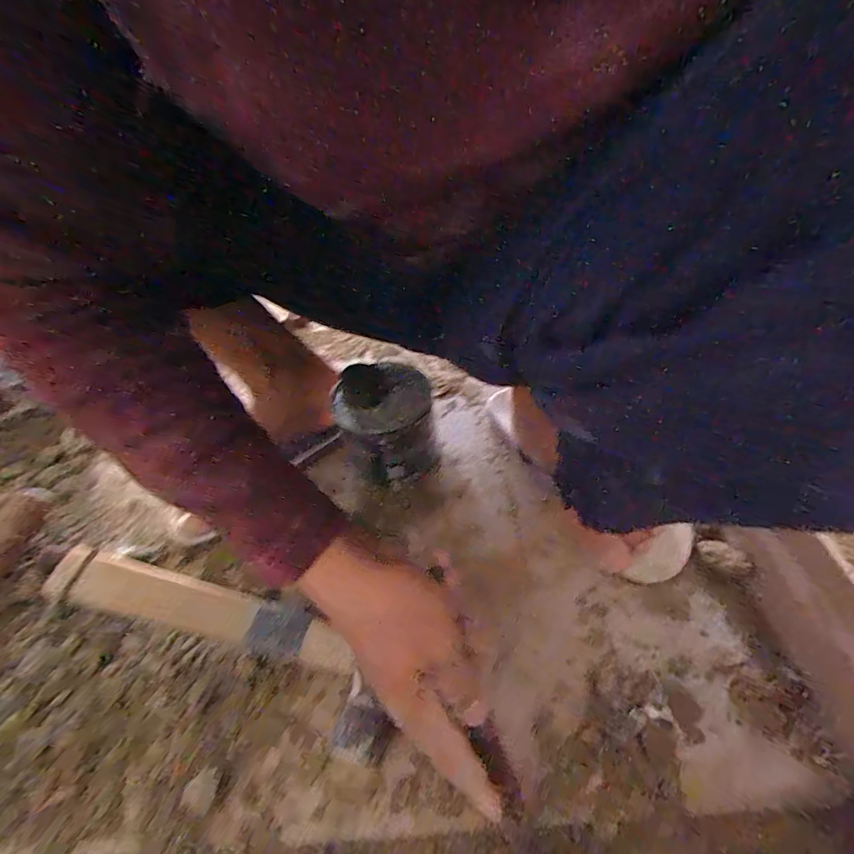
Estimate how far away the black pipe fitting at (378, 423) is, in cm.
45.3
